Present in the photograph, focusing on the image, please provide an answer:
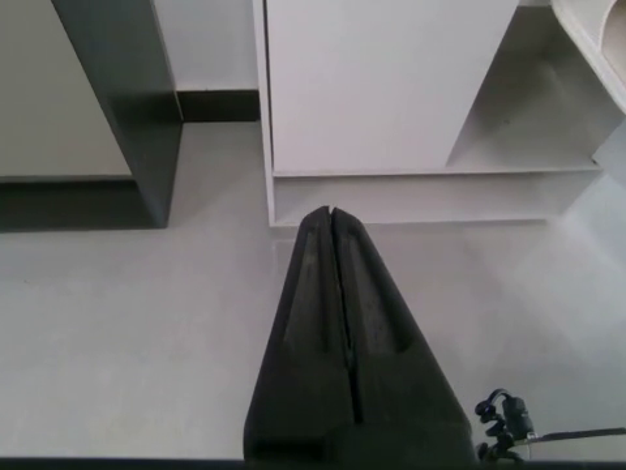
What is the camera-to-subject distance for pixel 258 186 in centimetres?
84.1

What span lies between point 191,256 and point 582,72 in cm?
73.2

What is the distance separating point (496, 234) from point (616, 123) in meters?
0.252

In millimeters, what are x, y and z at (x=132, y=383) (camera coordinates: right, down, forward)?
(-275, 226, 635)

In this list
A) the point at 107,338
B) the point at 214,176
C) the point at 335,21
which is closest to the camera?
the point at 335,21

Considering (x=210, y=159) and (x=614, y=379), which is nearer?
(x=614, y=379)

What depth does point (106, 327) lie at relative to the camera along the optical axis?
26.66 inches

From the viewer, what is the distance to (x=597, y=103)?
27.28 inches

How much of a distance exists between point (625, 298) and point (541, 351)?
0.646 ft

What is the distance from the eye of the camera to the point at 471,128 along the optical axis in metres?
0.724

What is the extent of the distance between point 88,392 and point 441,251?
0.627 m

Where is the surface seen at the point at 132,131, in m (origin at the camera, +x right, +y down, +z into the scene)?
(-0.265, -0.152, 0.617)

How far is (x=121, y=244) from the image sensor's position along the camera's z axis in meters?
0.757

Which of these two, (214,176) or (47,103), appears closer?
(47,103)

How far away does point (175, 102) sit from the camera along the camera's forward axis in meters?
0.862

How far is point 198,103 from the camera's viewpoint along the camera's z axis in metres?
0.893

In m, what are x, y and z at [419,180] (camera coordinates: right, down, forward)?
(0.197, -0.100, 0.806)

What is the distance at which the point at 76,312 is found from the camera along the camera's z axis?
687 mm

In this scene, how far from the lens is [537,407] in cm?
64.8

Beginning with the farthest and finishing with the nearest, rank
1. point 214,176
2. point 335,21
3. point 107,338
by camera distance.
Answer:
1. point 214,176
2. point 107,338
3. point 335,21

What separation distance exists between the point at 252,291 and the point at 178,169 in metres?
0.315

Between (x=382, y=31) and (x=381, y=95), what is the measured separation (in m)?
0.087

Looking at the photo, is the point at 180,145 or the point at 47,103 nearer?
the point at 47,103
